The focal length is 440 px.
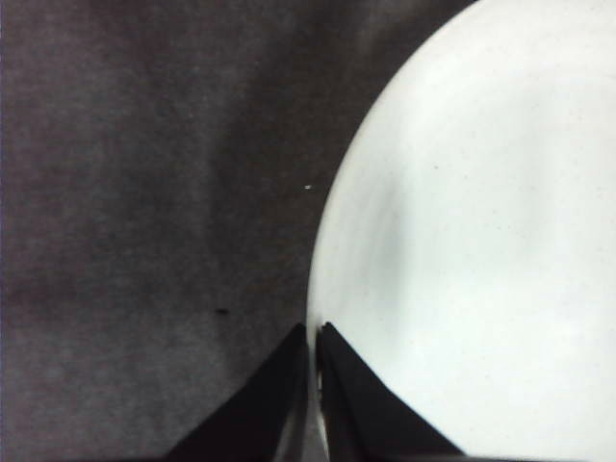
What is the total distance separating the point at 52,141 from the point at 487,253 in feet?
0.46

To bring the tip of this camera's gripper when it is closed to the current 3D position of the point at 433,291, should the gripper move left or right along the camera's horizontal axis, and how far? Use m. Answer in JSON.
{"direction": "right", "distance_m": 0.039}

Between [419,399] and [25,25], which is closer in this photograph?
[25,25]

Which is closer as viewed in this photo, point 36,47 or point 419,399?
point 36,47

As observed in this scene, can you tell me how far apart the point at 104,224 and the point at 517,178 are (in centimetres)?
13.3

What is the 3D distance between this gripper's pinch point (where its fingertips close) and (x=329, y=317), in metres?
0.006

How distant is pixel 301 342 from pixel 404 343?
5.0 centimetres

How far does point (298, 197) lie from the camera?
0.458ft

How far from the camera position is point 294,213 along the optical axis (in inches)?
5.50

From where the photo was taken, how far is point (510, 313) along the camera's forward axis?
6.05 inches

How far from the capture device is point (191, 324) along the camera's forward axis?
136 mm

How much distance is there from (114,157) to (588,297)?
16.8 cm

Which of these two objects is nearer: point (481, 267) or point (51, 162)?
point (51, 162)

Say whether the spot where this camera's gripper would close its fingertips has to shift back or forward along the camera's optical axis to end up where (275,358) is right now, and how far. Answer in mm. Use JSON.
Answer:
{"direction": "back", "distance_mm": 23}

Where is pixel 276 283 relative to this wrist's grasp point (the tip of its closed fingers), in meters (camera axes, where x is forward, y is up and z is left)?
(0.017, 0.013, 0.013)

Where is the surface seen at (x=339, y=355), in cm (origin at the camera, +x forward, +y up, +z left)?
(10.0, -2.9, -0.6)

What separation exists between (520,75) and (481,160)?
0.093 feet

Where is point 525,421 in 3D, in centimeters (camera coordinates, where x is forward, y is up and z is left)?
(15.6, -6.7, -7.5)

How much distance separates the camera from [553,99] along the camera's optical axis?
0.482 feet

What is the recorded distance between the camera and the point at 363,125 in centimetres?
12.2

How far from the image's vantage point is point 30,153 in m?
0.12

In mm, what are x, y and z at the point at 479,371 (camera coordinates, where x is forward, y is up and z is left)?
(152, -48, -57)

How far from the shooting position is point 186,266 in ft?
0.44

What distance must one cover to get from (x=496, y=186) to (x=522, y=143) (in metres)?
0.02

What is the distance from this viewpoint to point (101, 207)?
12.9cm
